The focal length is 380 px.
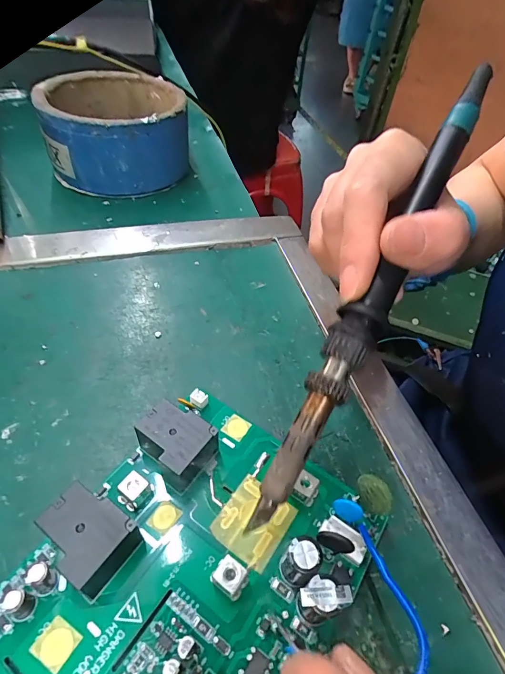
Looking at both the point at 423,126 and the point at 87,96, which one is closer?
the point at 87,96

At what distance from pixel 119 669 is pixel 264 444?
99 millimetres

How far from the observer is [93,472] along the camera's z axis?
0.586 ft

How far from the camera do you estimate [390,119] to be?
3.309 feet

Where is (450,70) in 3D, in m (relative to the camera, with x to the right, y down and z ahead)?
(0.483, -0.651, 0.923)

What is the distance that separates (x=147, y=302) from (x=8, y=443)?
113mm

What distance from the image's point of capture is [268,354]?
23.3 centimetres

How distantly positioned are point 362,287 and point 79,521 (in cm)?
14.2

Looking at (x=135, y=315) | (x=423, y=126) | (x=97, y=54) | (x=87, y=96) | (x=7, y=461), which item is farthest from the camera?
(x=423, y=126)

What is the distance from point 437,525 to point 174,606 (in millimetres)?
117

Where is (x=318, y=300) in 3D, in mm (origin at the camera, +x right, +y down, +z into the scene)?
(46, -26, 263)

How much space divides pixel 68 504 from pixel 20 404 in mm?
78

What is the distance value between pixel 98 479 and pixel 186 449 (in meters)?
0.049

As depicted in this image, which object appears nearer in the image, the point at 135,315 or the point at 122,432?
the point at 122,432

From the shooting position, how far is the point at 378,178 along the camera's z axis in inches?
6.14

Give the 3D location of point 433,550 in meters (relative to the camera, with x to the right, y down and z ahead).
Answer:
(0.080, 0.094, 0.167)

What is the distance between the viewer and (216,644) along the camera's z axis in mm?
136

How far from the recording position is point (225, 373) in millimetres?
222

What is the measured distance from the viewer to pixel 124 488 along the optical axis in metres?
0.162

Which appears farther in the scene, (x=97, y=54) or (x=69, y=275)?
(x=97, y=54)

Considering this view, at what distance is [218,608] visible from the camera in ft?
0.472

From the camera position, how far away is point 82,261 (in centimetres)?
27.0

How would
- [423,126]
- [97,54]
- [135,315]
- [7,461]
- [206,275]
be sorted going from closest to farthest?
[7,461]
[135,315]
[206,275]
[97,54]
[423,126]
